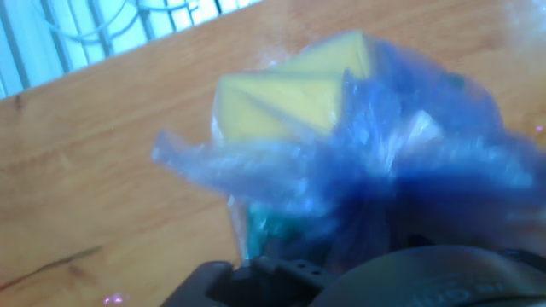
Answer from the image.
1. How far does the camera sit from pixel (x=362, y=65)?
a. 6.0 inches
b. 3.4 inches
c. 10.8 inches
c. 10.8 inches
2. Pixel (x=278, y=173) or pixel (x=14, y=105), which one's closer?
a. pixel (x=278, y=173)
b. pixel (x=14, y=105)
a. pixel (x=278, y=173)
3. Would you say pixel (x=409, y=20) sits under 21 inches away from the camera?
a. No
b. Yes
b. Yes
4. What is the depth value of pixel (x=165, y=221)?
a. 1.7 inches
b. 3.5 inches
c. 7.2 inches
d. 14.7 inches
d. 14.7 inches
